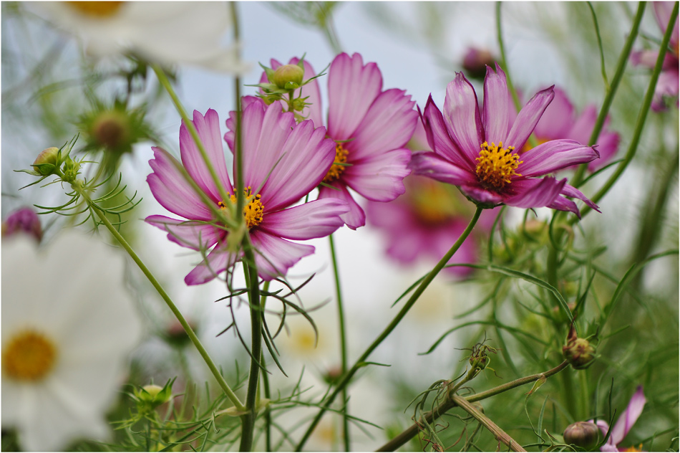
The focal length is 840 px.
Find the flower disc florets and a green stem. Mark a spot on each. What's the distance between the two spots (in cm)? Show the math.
Flower disc florets: at (497, 165), depth ≈ 28.2 cm
Green stem: at (168, 302), depth ≈ 26.1 cm
Gap across the image ≈ 11.5 cm
Depth gap = 28.2 − 26.1 = 2.1 cm
Straight-line distance = √(gap across the image² + depth gap²) = √(11.5² + 2.1²) = 11.7 cm
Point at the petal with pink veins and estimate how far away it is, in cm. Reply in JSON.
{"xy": [306, 219], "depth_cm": 26.3}
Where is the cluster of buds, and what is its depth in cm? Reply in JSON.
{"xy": [285, 86], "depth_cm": 28.6}
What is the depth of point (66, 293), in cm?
24.6
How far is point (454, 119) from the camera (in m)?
0.284
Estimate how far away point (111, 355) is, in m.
0.236
